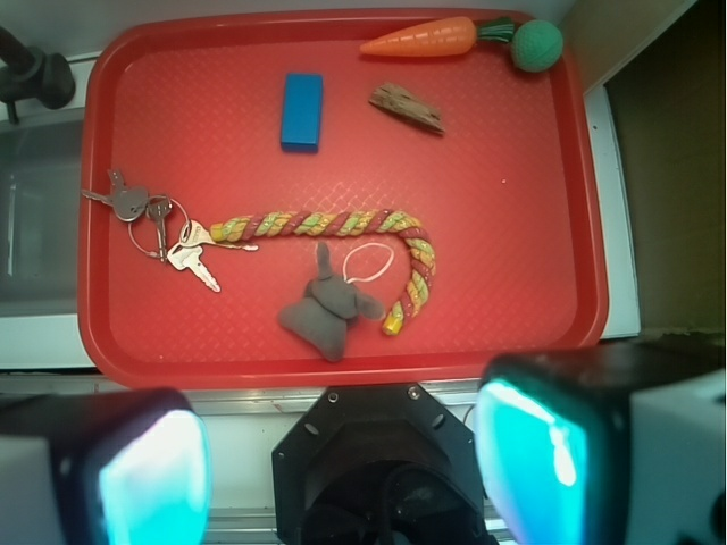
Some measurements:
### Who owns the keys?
The photo can't show that.

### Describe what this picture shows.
A red tray seen from above holds a bunch of keys, a blue block, a piece of wood, a twisted colourful cane-shaped item, a small grey stuffed toy, a toy carrot and a green ball, with gripper parts at the bottom of the view.

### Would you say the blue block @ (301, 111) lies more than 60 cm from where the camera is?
No.

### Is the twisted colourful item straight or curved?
Curved at one end.

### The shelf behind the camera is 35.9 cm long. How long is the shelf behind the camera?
The shelf is 35.9 cm long.

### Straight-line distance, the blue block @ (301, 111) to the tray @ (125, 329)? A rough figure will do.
Approximately 22 cm.

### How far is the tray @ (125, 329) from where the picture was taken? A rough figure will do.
Depth: 28 cm.

